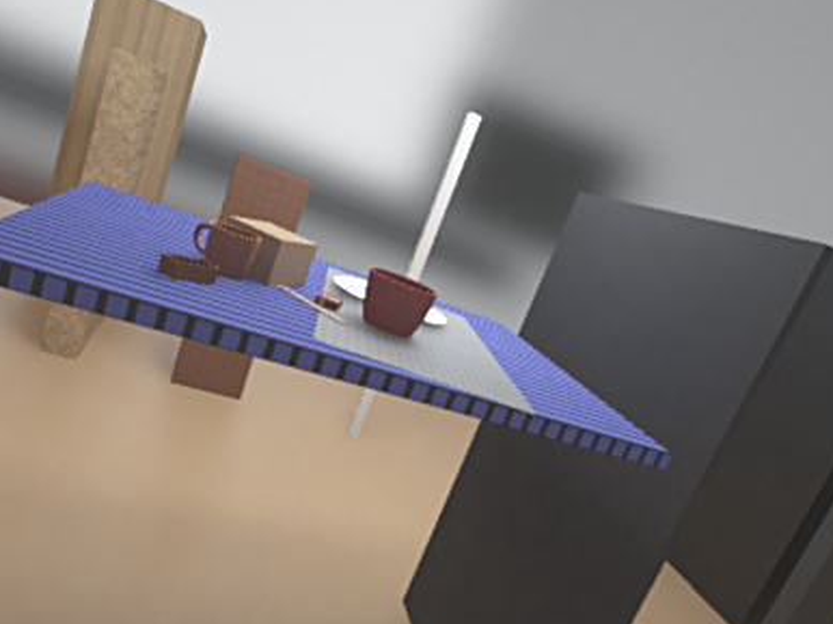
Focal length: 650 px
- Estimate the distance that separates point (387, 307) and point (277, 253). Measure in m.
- ~0.196 m
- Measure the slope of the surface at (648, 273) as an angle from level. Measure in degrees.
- ~90°
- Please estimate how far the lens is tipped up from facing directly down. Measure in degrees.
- ~81°
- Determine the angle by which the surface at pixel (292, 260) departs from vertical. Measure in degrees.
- ~0°
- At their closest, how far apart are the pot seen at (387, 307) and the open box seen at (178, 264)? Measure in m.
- ~0.241 m
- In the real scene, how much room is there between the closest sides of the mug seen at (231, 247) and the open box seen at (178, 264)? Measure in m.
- ~0.049 m
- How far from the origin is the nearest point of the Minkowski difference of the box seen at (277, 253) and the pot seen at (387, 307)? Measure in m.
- ~0.120 m
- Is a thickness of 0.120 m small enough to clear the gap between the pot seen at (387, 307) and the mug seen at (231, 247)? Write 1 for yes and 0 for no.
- 1
